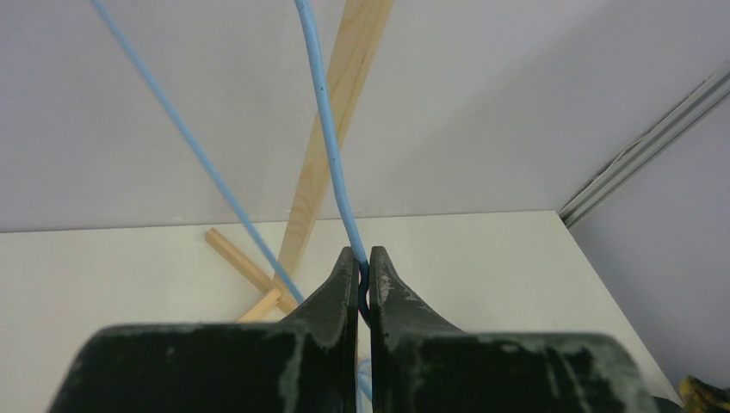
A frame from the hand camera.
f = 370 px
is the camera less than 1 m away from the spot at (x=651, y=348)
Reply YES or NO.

YES

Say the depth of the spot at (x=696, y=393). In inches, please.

~20.9 in

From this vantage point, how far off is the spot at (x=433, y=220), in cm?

~67.8 cm

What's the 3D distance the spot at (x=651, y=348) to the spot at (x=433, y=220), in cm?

~47.6 cm

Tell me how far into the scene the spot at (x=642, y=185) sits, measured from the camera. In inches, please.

~27.3 in

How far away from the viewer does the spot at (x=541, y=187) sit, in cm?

~72.2 cm

